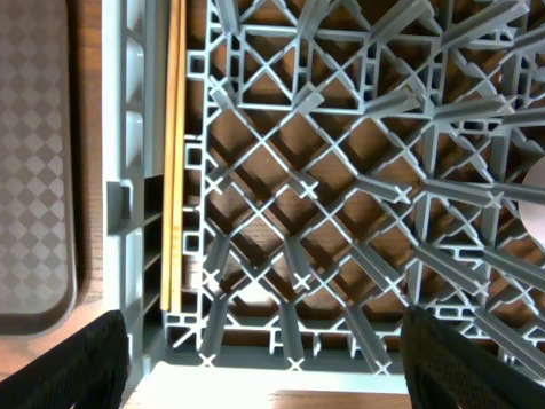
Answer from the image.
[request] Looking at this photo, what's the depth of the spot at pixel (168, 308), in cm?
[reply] About 28.6 cm.
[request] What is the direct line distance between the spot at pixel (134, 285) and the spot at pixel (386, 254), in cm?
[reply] Straight line: 19.6 cm.
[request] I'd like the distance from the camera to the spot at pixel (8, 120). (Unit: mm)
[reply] Roughly 280 mm from the viewpoint.
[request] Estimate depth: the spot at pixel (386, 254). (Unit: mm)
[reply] Roughly 308 mm from the viewpoint.
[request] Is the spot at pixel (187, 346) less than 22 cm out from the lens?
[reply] No
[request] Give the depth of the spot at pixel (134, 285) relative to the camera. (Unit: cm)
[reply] It's 24.0 cm away.
